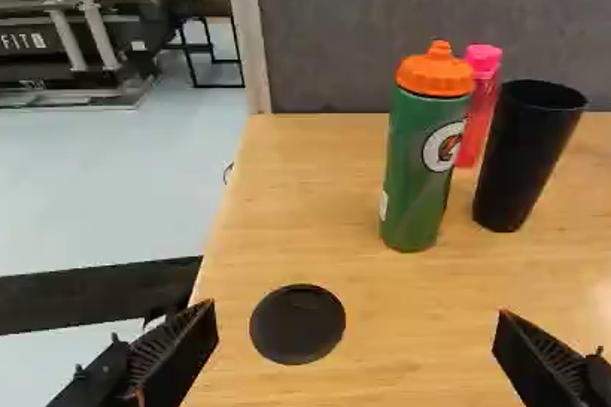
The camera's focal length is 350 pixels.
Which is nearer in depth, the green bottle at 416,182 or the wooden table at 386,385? wooden table
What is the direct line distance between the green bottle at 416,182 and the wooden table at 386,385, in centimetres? 19.5
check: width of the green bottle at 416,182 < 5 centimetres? no
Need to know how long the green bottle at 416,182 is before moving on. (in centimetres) 21.7
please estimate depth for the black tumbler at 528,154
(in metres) 0.381
